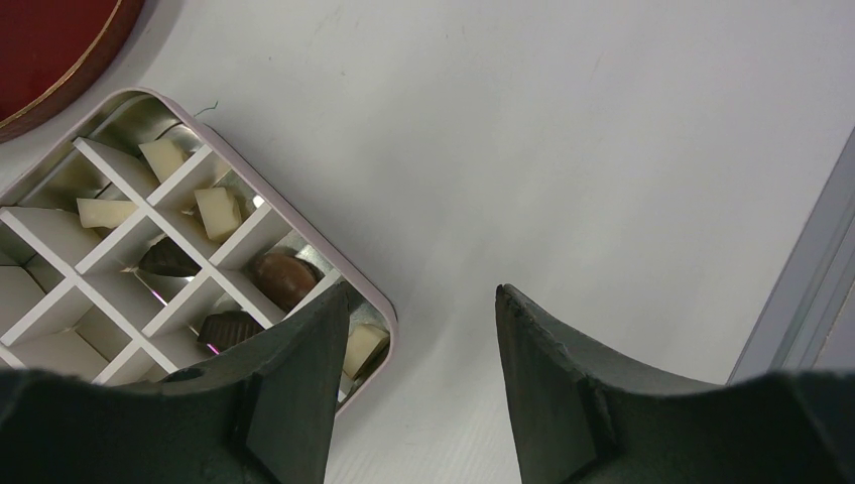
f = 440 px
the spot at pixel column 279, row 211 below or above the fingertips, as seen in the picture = above
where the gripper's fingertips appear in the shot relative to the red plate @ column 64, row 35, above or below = below
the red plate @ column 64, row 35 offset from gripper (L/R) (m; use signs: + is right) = -0.208
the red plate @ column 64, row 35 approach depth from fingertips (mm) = 171
